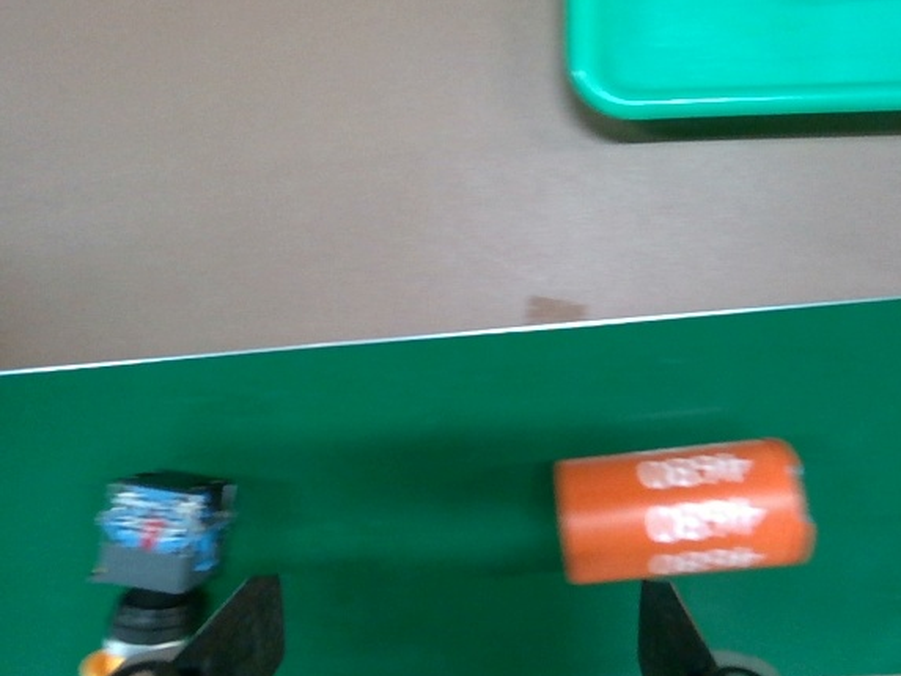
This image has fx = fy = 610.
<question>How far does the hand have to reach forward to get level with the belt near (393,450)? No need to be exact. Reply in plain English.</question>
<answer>The remaining forward travel before the fingers are even with the belt near (393,450) is 8 cm.</answer>
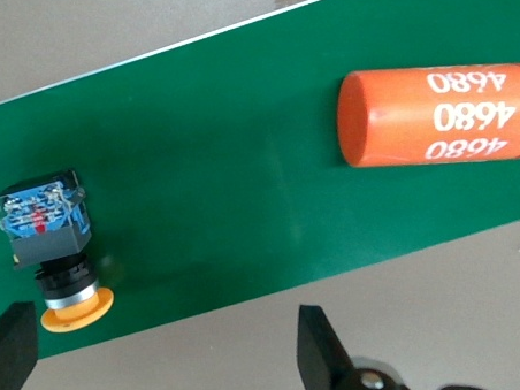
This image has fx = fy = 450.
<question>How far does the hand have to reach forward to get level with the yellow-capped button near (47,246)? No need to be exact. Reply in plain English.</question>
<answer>The remaining forward travel before the fingers are even with the yellow-capped button near (47,246) is 6 cm.</answer>
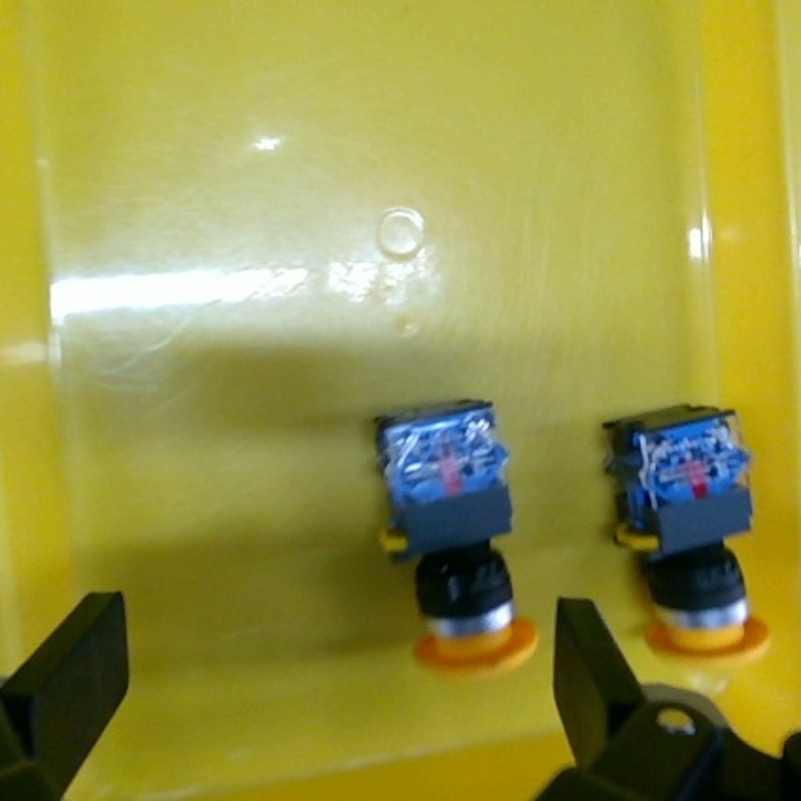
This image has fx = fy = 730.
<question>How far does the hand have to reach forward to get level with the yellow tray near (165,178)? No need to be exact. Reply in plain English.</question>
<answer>The remaining forward travel before the fingers are even with the yellow tray near (165,178) is 7 cm.</answer>
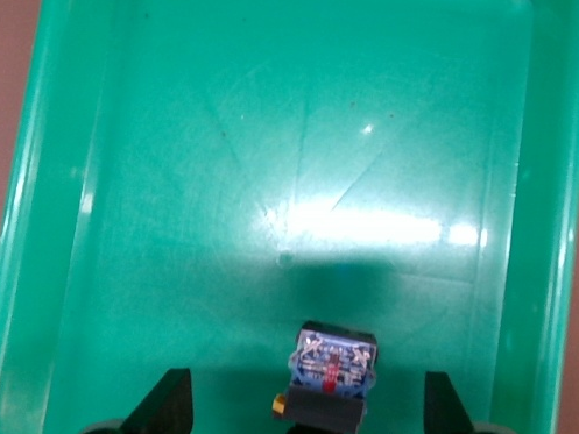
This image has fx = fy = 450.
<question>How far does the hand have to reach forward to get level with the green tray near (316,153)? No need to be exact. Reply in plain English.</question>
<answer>The remaining forward travel before the fingers are even with the green tray near (316,153) is 7 cm.</answer>
